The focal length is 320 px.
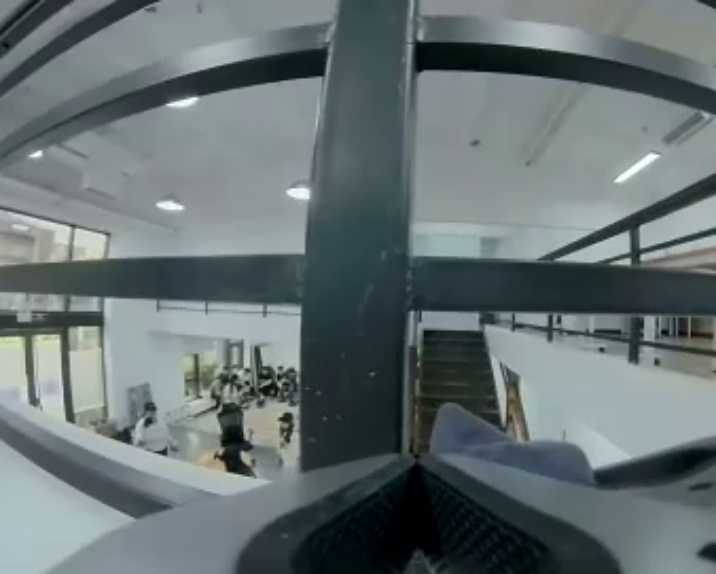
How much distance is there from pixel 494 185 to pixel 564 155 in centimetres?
155.2

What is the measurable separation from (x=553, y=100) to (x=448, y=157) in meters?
2.59

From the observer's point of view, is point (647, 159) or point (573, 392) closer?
point (573, 392)

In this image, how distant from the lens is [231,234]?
7583 millimetres

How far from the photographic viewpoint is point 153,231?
780.1cm

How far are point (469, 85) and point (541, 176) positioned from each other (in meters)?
2.93

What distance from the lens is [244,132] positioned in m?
5.70

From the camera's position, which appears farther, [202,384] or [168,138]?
[202,384]

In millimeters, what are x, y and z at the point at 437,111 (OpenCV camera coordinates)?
(1241, -2958, 4881)

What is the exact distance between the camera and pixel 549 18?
258.4 centimetres

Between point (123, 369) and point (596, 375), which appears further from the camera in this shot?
point (123, 369)

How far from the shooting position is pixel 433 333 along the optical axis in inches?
240.44

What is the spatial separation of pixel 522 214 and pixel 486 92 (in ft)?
9.31

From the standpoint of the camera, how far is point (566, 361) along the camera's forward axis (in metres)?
2.27

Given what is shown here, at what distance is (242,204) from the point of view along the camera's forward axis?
7.42m

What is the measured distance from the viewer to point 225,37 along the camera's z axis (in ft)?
11.35

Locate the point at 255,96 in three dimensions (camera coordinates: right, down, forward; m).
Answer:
(-1.691, -2.987, 4.689)
